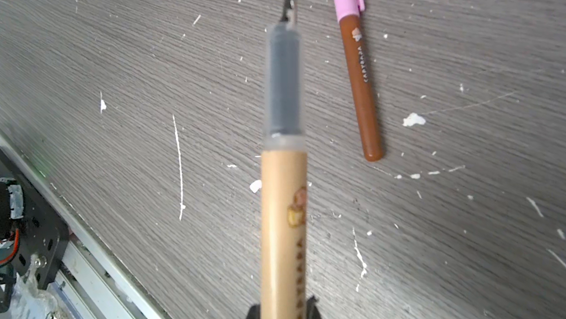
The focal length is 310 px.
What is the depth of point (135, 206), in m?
0.27
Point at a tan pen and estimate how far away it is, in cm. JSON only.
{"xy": [275, 311], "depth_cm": 8.5}
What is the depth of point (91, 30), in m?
0.33
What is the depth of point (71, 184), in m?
0.31
